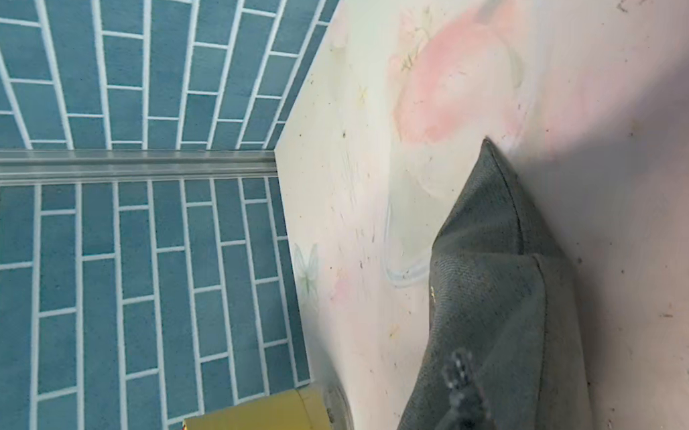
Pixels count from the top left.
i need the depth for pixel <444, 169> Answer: 13.2 inches
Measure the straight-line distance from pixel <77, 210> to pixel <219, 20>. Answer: 13.4 inches
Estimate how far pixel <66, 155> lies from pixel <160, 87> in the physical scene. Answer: 7.2 inches
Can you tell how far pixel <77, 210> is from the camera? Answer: 28.4 inches
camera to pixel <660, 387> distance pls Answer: 7.3 inches
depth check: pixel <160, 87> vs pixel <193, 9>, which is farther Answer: pixel <160, 87>
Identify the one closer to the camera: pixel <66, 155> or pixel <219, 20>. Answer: pixel <219, 20>
